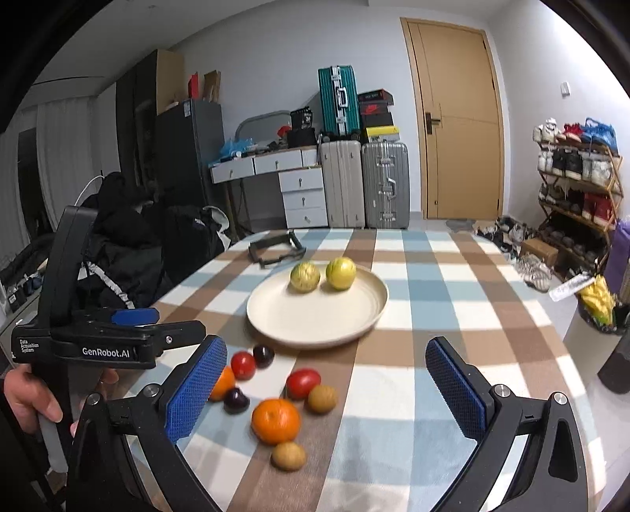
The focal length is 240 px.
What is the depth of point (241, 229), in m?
2.37
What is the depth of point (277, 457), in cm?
14.1
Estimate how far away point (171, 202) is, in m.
1.98
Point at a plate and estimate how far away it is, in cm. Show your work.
Location: (325, 317)
Opposite edges: (246, 308), (385, 304)
Span in pixels = √((385 - 246)² + (308 - 304)²) = 139 px
Real span ≈ 19.0 cm
Distance from the camera = focal length · real span / span in pixels = 240 · 19.0 / 139 = 32.8 cm
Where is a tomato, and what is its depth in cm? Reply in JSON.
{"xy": [305, 379], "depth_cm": 20.9}
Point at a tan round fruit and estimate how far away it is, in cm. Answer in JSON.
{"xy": [287, 455], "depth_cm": 14.1}
